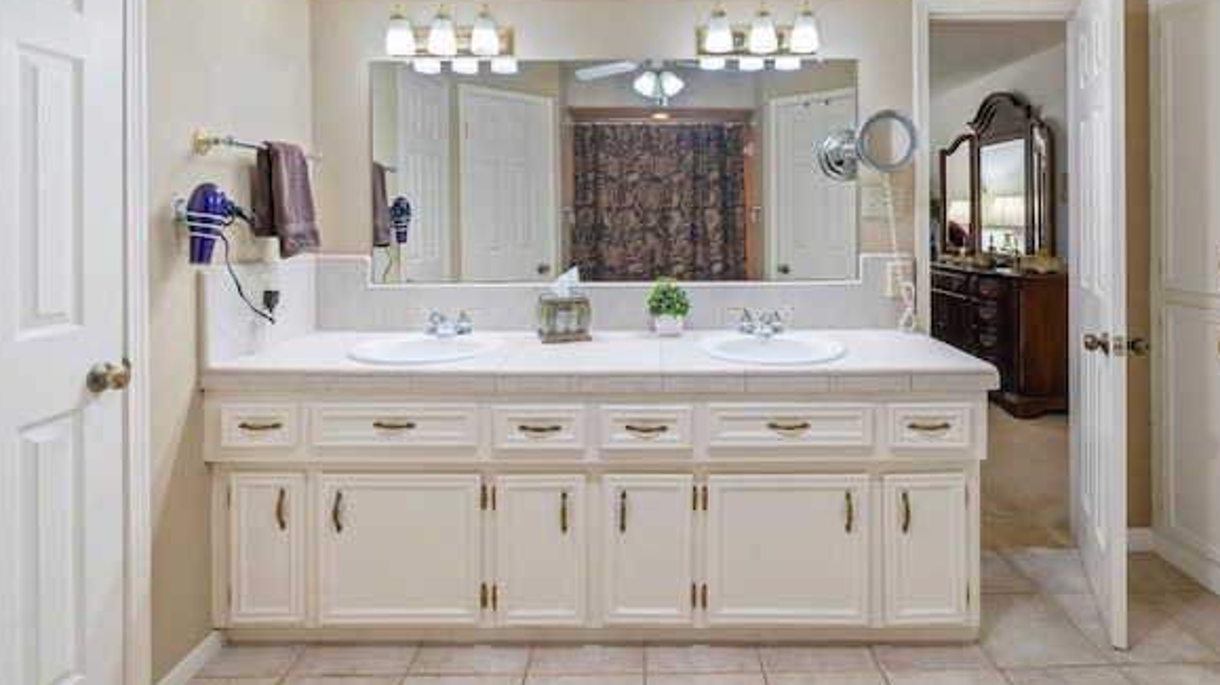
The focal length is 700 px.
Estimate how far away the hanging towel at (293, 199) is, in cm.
224.2
